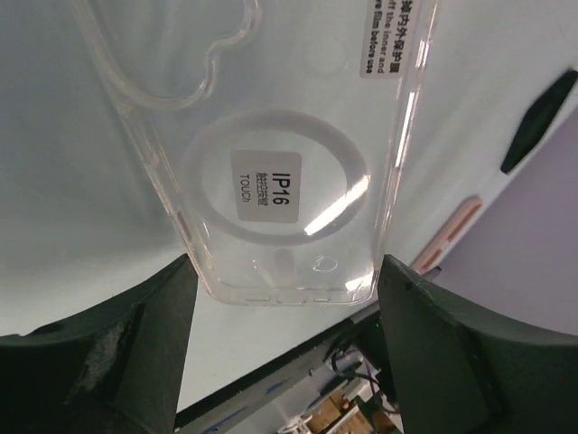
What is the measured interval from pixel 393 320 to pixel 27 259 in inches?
4.75

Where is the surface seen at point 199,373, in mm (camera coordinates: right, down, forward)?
(-73, 121, 275)

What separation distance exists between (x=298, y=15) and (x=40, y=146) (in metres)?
0.07

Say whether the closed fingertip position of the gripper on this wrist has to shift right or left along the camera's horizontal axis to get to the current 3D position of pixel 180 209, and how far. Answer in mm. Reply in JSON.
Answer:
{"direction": "left", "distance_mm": 39}

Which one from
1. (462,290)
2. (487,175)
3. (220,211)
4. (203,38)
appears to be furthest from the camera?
(462,290)

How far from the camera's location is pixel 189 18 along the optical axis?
3.60 inches

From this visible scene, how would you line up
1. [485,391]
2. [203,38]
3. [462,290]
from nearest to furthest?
[485,391]
[203,38]
[462,290]

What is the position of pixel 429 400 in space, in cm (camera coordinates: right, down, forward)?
(3.5, 4.6, 9.0)

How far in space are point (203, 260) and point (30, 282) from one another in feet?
0.19

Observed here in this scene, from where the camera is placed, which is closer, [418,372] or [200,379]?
[418,372]

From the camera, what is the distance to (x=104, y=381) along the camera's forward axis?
0.07 metres

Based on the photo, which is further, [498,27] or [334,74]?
[498,27]

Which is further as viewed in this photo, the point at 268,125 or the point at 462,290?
the point at 462,290

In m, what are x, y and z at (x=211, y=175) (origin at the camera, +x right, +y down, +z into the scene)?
(-0.027, -0.015, 0.119)

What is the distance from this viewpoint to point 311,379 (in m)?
0.67

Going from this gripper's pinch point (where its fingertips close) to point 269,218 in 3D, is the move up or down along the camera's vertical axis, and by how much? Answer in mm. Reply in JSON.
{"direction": "up", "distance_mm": 18}

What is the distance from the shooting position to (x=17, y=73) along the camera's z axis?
78 millimetres

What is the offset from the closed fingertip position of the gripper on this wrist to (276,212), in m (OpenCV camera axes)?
(-0.004, -0.020, -0.020)

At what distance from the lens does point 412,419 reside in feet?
0.34

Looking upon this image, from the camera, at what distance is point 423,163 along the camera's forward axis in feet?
0.94

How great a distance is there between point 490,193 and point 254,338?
503 mm

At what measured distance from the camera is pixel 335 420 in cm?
405.0

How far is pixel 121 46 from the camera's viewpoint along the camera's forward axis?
8.7 centimetres

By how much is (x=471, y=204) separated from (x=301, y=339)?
313 mm

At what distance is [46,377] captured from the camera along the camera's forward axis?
0.181 feet

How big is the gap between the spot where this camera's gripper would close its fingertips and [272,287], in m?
0.01

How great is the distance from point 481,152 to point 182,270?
370 mm
